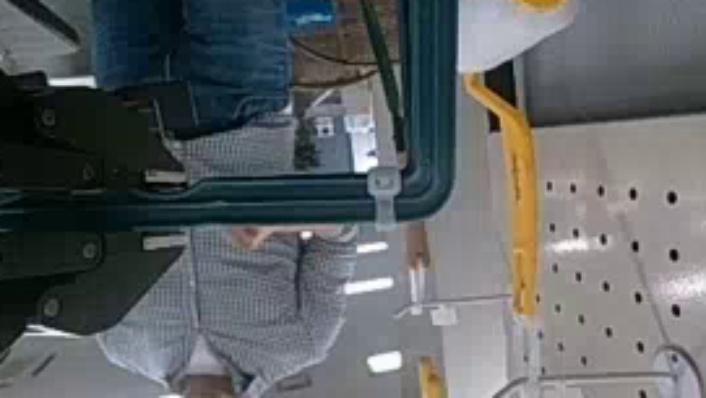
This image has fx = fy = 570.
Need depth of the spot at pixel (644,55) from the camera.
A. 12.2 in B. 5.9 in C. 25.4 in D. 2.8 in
A
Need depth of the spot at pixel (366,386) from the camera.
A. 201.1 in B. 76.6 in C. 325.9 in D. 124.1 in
D
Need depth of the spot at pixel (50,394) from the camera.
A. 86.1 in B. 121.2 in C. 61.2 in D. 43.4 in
B
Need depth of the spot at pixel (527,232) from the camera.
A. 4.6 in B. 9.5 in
B
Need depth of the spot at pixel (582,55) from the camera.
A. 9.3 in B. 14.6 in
B
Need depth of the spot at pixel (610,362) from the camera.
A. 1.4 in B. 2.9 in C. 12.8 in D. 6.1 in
C
